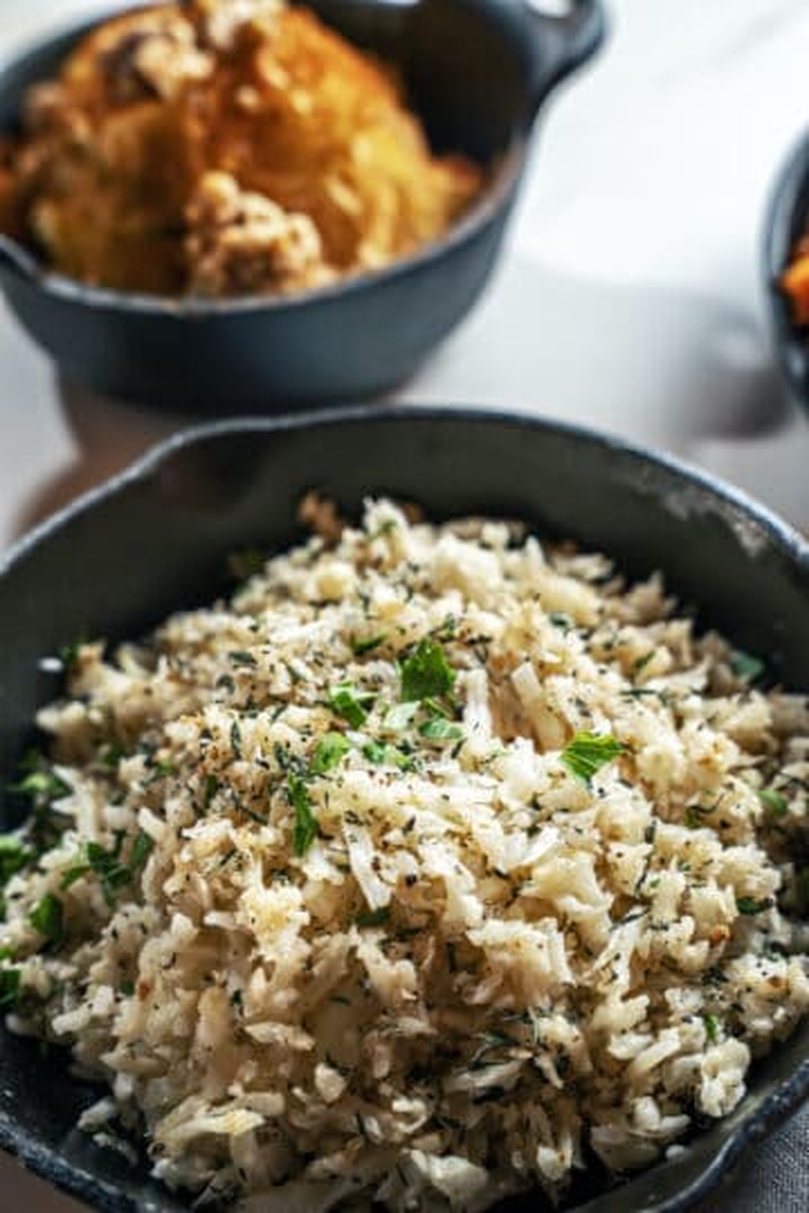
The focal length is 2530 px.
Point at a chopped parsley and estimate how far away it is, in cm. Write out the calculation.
Pixel: (302, 816)
Edge pixels: (297, 776), (304, 854)
Apparent span = √((304 - 297)² + (854 - 776)²) = 78 px
Real span ≈ 1.5 cm
Distance from the camera = focal length · real span / apparent span = 2530 · 1.5 / 78 = 48.7 cm
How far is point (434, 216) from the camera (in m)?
0.68
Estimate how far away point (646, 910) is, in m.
0.48
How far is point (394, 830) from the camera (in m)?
0.48
